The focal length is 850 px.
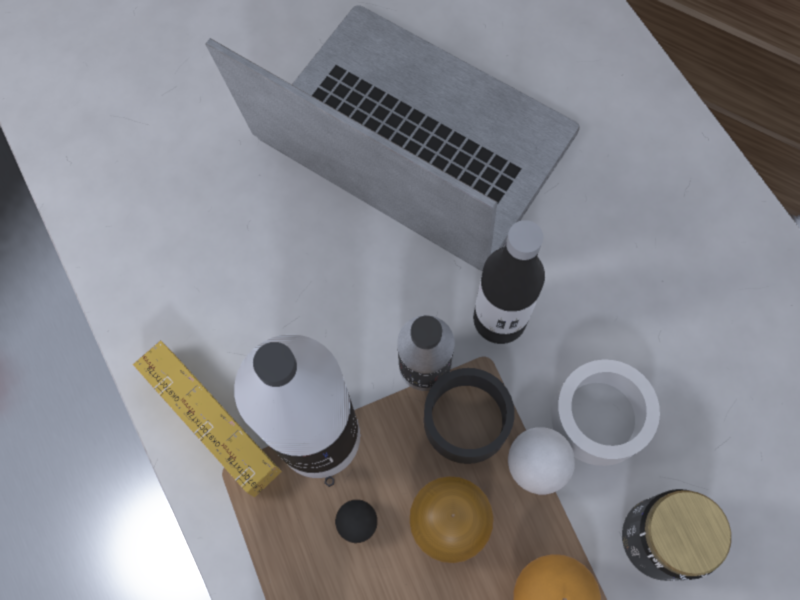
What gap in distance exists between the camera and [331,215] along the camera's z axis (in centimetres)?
99.3

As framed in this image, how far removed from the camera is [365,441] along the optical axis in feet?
2.976

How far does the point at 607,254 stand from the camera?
972 mm

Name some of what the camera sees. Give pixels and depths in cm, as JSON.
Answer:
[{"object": "ball", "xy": [356, 521], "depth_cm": 83.9}, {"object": "jar", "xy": [676, 536], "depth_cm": 77.7}]

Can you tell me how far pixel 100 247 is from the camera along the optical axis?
0.985 m

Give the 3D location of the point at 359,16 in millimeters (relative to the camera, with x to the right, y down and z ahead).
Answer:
(-51, -354, 1068)

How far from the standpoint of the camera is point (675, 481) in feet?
2.918

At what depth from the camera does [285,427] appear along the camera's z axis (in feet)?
2.177

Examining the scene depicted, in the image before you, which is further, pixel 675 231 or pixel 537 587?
pixel 675 231

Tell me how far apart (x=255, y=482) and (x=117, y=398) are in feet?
2.582

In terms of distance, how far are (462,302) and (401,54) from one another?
1.066 feet

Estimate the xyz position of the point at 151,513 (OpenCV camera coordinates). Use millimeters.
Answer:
(-431, 370, 1481)

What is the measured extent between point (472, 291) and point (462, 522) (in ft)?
0.884

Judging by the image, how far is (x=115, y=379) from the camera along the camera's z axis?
0.934m

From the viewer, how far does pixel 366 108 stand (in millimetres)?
1024

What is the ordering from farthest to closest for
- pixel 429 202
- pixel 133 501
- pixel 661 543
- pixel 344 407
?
pixel 133 501, pixel 429 202, pixel 661 543, pixel 344 407

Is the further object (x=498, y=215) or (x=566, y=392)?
(x=498, y=215)

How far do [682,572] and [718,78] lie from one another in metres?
1.025
